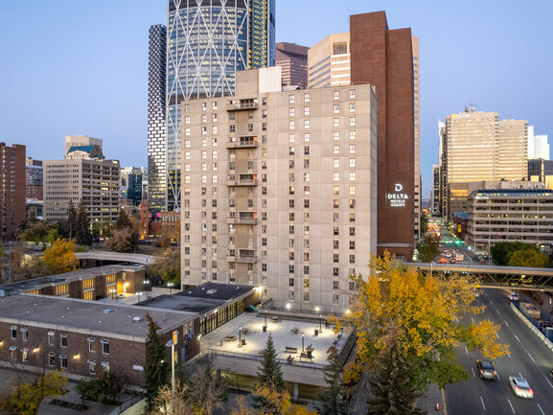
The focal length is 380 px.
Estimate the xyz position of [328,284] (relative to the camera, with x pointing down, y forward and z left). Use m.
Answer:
(13.91, 68.90, -9.43)

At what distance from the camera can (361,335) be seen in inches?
1407

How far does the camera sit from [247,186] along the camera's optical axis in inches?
2938

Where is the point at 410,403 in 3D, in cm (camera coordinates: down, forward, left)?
(1601, 3080, -1095)

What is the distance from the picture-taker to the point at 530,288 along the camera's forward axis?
75.3 metres

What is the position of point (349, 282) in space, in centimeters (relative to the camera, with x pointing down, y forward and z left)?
(1256, 6375, -1228)

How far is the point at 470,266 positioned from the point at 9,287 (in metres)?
84.7

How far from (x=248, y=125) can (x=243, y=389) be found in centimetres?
4859

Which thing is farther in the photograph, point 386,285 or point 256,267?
point 256,267

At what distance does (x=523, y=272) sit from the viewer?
7253cm

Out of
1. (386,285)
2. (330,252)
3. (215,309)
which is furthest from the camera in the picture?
(330,252)

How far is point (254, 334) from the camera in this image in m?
52.4

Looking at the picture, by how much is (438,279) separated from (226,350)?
26132 millimetres

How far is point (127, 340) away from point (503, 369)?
4399 cm

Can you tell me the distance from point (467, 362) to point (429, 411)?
1451 centimetres

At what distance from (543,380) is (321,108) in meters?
51.8

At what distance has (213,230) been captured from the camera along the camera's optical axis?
77075 mm

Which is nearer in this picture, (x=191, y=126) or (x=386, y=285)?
(x=386, y=285)

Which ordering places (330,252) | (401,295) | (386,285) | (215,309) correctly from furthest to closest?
(330,252) > (215,309) > (386,285) > (401,295)

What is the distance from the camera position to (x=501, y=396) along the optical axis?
39.4m

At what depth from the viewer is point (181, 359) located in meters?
42.1

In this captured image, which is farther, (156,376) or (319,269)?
(319,269)

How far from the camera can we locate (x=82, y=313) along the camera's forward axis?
46687 millimetres
